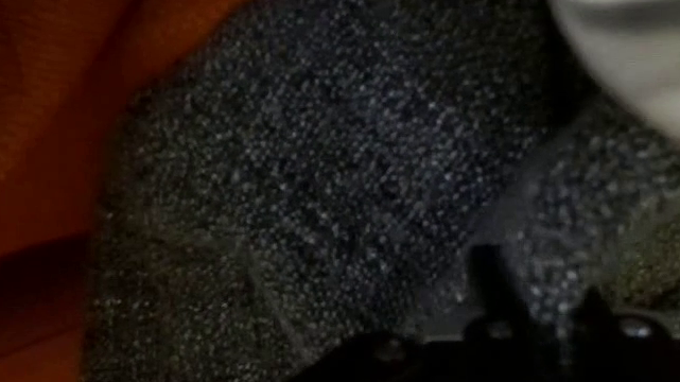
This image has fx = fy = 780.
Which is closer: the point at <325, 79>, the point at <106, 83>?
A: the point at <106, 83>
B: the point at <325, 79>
B
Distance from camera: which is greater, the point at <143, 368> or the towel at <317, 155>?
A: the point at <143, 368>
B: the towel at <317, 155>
A
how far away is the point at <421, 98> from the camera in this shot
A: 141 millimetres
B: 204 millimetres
B
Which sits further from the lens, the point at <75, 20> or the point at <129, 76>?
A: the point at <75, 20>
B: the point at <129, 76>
B
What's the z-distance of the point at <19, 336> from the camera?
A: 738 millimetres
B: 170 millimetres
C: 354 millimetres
C
